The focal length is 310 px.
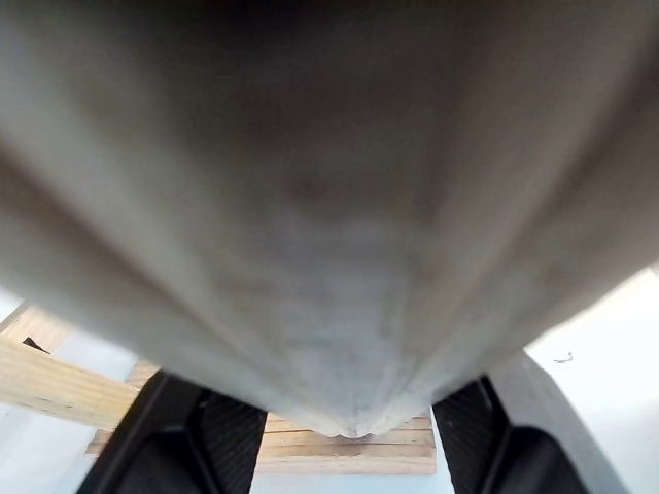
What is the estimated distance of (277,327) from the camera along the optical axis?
52 mm

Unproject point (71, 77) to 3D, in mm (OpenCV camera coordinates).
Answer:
(-28, -19, 32)

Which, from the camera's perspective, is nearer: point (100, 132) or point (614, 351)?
point (100, 132)

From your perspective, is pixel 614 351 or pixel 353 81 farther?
pixel 614 351

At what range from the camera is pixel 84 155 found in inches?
1.39

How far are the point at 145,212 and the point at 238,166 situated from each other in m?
0.01

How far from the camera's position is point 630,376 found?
0.22 metres

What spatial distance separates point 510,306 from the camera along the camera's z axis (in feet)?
0.17

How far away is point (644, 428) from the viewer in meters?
0.20

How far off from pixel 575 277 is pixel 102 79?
0.223 feet

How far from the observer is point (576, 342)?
0.807 feet

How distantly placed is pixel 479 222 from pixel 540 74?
1.8 cm

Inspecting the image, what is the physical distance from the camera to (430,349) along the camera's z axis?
5.6cm

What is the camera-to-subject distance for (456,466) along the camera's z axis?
0.237ft

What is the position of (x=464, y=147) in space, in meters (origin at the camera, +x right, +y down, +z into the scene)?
(0.015, -0.015, 0.038)

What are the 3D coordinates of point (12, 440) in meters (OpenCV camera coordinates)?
(-0.262, 0.139, 0.242)

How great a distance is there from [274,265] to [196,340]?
0.070 feet

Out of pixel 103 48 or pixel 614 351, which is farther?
pixel 614 351

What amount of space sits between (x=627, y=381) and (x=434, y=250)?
0.27 meters

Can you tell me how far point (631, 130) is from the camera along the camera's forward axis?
3.7 cm
